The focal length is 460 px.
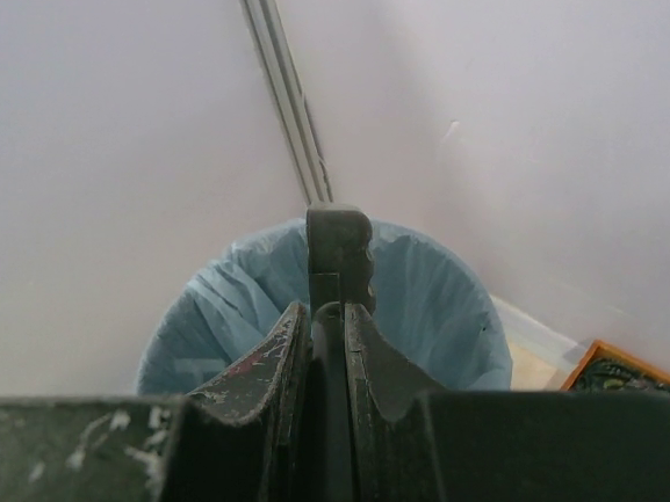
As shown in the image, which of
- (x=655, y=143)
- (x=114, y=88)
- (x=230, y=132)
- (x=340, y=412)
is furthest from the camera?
(x=230, y=132)

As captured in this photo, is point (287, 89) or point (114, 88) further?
point (287, 89)

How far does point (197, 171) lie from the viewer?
590mm

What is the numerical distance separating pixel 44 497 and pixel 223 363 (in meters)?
0.34

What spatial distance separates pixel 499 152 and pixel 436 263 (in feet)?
0.59

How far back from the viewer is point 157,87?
511 mm

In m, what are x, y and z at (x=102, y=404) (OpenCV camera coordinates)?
(-0.017, 0.011, 0.034)

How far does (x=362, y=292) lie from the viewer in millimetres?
185

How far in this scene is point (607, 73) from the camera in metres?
0.32

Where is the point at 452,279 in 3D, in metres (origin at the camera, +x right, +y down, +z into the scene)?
(0.082, 0.020, 0.317)

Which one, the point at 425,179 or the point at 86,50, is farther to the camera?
the point at 425,179

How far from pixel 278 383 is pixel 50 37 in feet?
1.58

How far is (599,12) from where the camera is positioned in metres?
0.30

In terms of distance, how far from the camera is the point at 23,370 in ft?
1.79

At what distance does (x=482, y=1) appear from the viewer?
1.172 ft

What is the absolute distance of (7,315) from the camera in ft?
1.67

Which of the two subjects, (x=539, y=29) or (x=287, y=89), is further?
(x=287, y=89)

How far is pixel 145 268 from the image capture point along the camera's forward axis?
59.8cm

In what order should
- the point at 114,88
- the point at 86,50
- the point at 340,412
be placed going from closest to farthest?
the point at 340,412 < the point at 86,50 < the point at 114,88

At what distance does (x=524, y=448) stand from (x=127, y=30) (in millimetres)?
546

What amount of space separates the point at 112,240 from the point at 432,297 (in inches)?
15.99

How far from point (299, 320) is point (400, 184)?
0.50 metres

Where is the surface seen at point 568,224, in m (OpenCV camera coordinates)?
(0.226, -0.026, 0.434)
